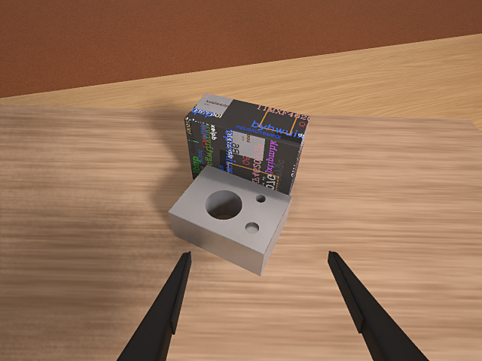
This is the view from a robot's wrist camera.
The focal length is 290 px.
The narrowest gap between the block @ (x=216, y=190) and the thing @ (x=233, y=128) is 0.5 centimeters.
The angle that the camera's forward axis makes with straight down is 42°.
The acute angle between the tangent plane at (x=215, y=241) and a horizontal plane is 90°.
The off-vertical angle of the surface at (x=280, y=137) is 89°.
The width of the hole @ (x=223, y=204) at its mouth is 2.7 centimeters.
